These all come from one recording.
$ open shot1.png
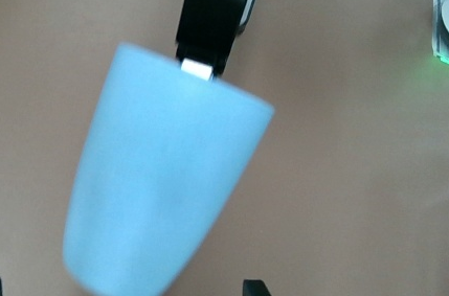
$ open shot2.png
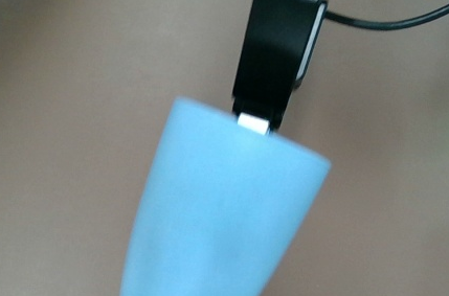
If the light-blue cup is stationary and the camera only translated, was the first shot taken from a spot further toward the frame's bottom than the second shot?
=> Yes
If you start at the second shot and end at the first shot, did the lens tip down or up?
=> Down
